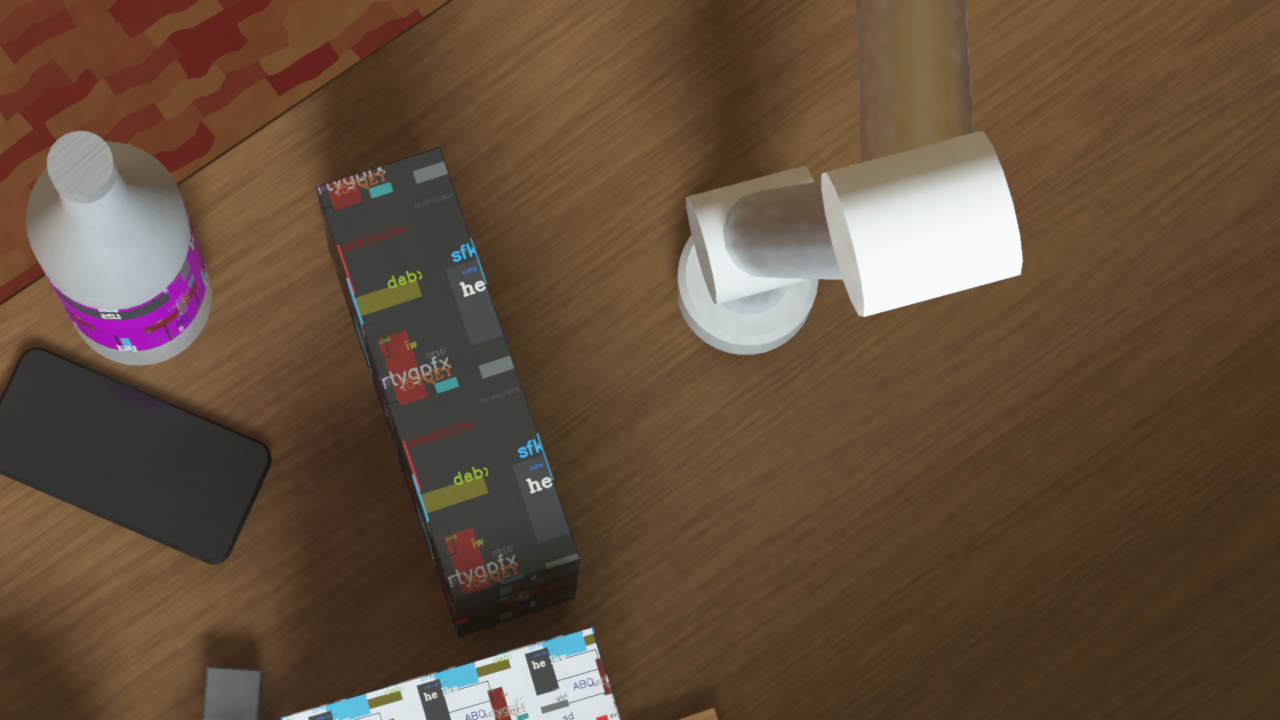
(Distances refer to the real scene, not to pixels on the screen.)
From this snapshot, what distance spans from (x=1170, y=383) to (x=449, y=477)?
41.8 cm

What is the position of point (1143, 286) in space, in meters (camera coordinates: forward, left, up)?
(2.143, -0.268, 0.039)

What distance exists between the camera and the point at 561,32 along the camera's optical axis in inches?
84.96

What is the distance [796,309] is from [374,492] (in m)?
0.240

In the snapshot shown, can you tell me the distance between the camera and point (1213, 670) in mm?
2106

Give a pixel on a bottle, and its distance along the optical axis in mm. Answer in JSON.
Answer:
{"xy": [119, 249], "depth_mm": 1908}

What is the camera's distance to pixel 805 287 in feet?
6.893

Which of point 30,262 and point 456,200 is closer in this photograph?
point 456,200

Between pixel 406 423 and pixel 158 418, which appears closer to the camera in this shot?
pixel 406 423

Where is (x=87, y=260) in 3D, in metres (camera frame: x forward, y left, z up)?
(1.912, 0.262, 0.047)

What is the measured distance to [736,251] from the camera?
6.345 ft

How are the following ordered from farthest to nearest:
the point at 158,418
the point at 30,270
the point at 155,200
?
the point at 30,270 > the point at 158,418 > the point at 155,200

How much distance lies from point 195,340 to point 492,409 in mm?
233

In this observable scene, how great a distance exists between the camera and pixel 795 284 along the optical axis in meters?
2.101

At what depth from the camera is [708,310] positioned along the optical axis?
209.7 centimetres

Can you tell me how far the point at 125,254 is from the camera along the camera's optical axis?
1913 mm

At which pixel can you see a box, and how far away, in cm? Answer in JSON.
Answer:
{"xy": [449, 392], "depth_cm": 195.8}

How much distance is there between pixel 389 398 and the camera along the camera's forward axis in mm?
1957

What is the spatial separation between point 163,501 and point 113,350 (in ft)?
0.273
